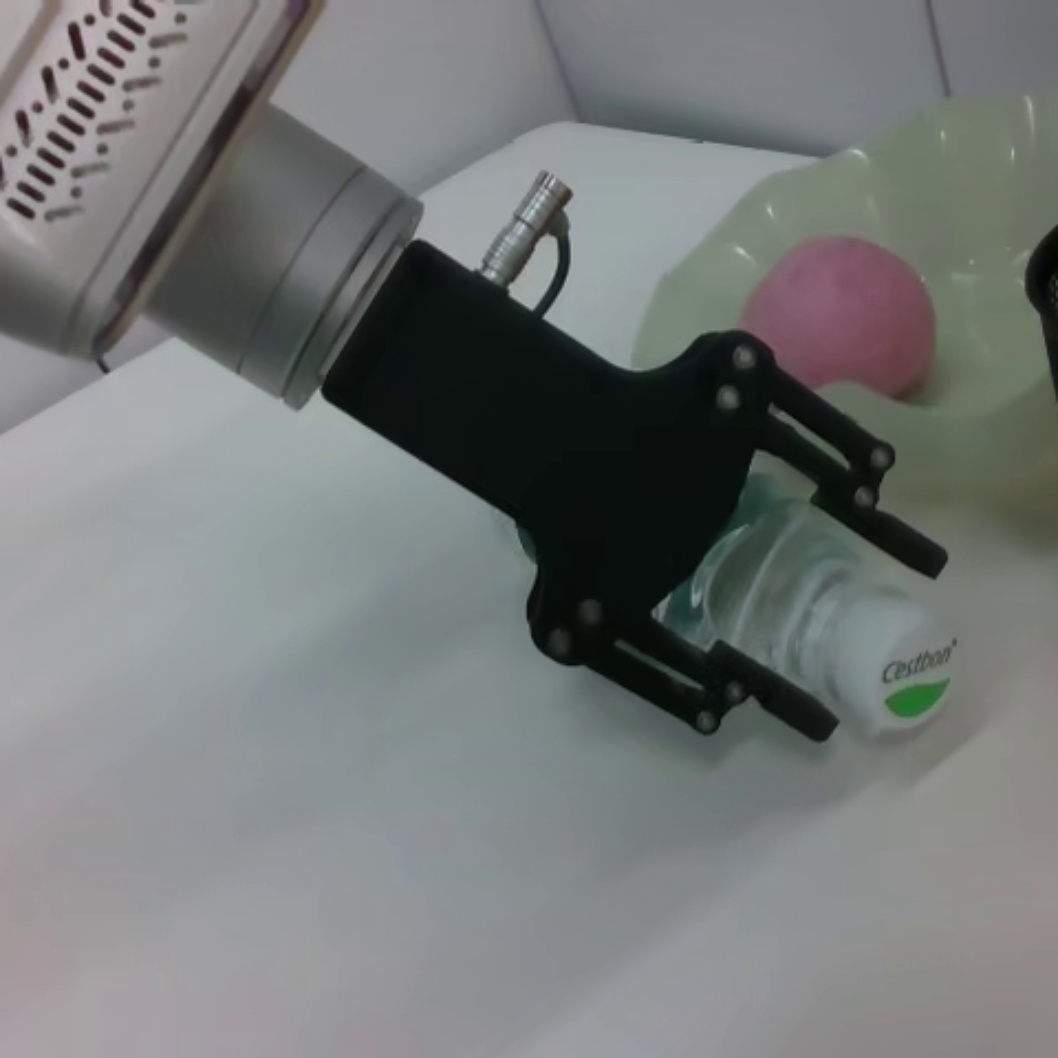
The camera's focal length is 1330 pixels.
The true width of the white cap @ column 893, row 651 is 3.3 cm.
